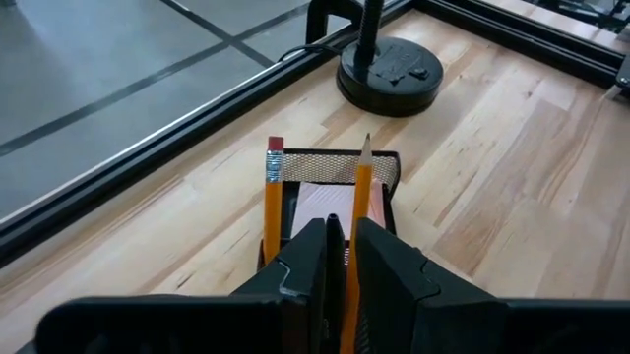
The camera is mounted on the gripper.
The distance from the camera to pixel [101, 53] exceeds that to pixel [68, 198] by 1.6 m.
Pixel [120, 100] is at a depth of 1.6 m.
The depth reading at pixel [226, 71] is 1.8 m.
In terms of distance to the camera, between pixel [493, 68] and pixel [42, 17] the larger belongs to pixel [42, 17].
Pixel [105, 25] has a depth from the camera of 2.1 m.
